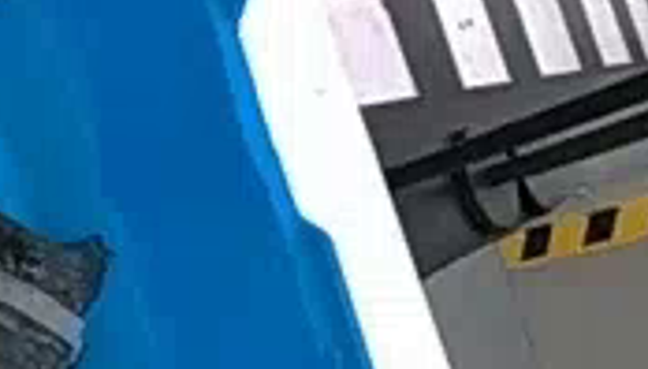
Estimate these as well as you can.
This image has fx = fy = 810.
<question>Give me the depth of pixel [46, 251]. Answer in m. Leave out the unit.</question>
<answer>0.218</answer>
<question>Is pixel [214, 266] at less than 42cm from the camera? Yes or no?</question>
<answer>Yes.</answer>
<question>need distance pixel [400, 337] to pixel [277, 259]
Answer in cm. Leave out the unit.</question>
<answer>17.7</answer>
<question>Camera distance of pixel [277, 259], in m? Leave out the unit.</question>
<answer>0.277</answer>
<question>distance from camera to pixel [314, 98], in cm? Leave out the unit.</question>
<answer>43.6</answer>
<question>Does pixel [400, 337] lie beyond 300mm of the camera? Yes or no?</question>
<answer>Yes.</answer>
